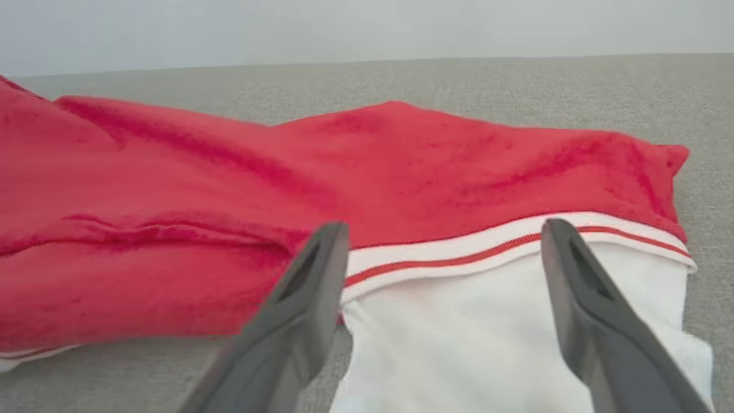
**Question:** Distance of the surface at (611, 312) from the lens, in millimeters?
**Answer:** around 77 millimeters

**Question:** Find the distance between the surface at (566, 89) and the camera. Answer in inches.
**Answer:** around 13.6 inches

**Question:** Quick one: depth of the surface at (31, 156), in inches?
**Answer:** around 12.1 inches

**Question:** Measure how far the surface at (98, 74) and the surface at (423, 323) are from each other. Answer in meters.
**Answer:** around 0.421 meters

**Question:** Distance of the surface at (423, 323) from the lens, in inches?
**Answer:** around 6.9 inches

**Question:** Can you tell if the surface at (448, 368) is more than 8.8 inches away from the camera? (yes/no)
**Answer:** no

